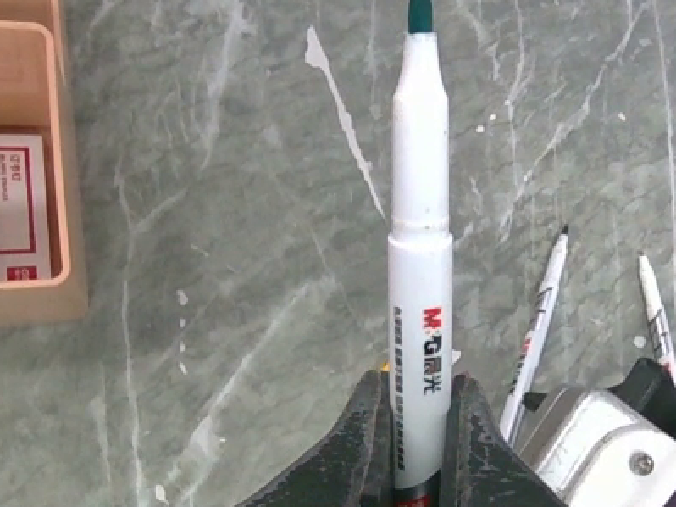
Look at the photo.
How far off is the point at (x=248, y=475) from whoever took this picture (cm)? 32.4
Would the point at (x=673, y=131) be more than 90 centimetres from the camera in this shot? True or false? false
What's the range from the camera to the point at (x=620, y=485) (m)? 0.165
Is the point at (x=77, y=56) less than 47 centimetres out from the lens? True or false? true
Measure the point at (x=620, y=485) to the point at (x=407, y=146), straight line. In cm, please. 11.1
